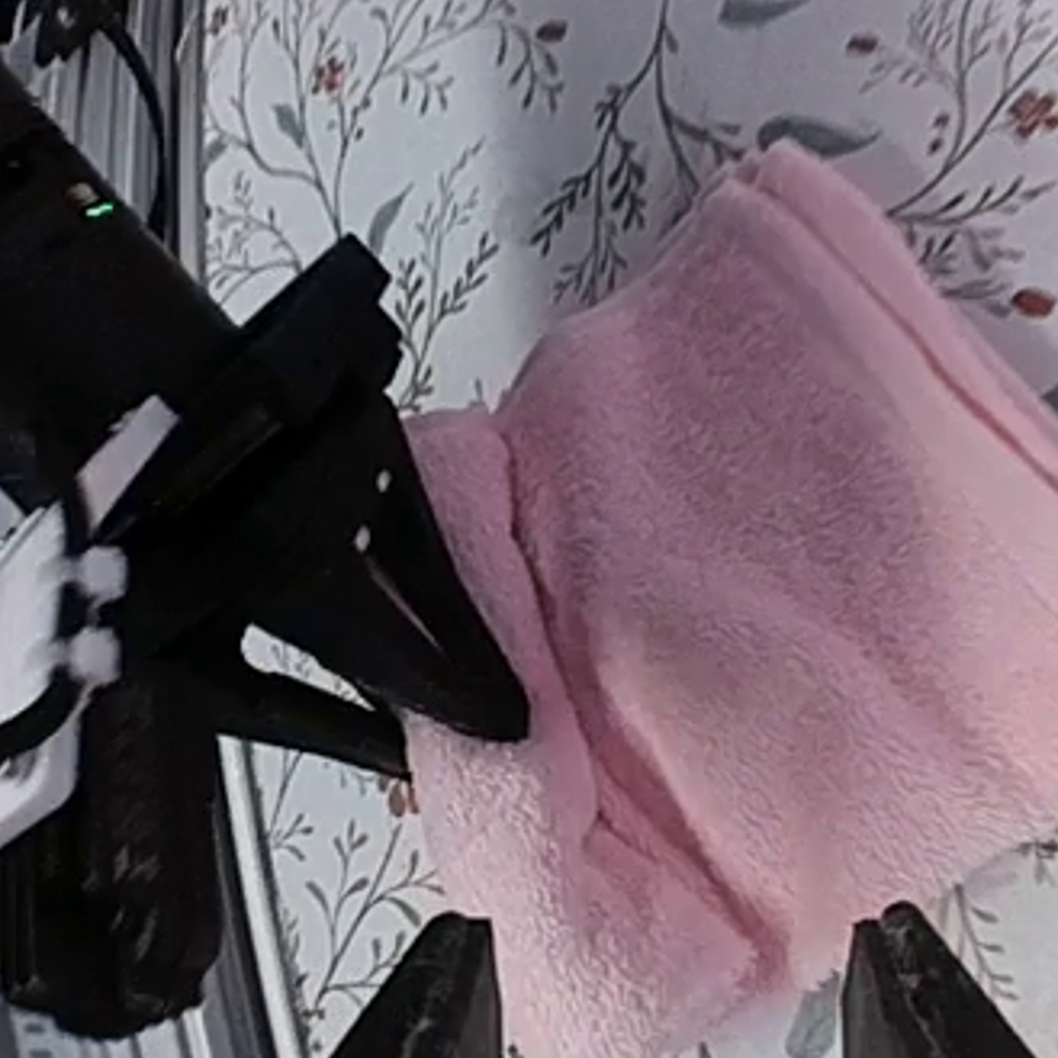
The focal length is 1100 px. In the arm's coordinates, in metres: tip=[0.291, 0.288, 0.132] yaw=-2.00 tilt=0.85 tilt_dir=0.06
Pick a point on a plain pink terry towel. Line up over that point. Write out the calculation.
Plain pink terry towel: at (834, 619)
Where the gripper would land: (966, 815)
Error right in the picture ≈ -0.025 m
Error up in the picture ≈ 0.041 m
Picture right, in the arm's axes = (cos(yaw), sin(yaw)) = (cos(-2.00), sin(-2.00)) = (-0.416, -0.909)
Picture up, in the arm's axes = (-sin(yaw), cos(yaw)) = (0.909, -0.416)
Move = error right × picture right + error up × picture up = -0.025 × (-0.416, -0.909) + 0.041 × (0.909, -0.416) = (0.048, 0.006) m
Target = tip + move = (0.291, 0.288) + (0.048, 0.006) = (0.339, 0.294) m
Distance to move = √(0.048² + 0.006²) = 0.048 m
Lined up already (within 0.02 m)? 0.048 ≥ 0.02, so no
